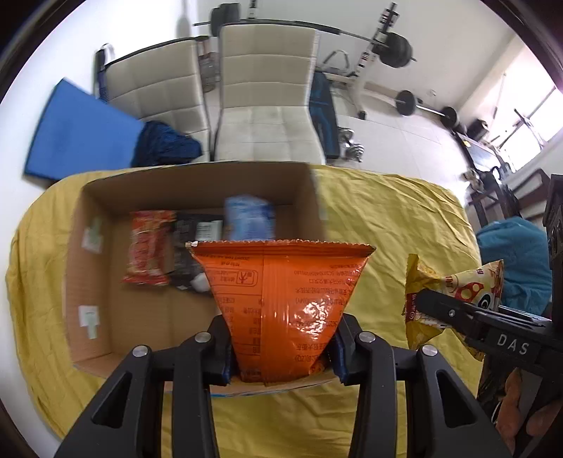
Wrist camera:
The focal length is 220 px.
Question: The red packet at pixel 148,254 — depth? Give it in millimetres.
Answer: 257 millimetres

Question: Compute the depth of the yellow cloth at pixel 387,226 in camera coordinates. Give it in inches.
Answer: 14.4 inches

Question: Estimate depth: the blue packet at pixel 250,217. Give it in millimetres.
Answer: 282 millimetres

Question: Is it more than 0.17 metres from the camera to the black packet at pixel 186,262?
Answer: yes

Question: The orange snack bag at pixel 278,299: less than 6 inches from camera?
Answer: yes

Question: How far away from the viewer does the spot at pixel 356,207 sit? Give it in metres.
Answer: 0.360 metres

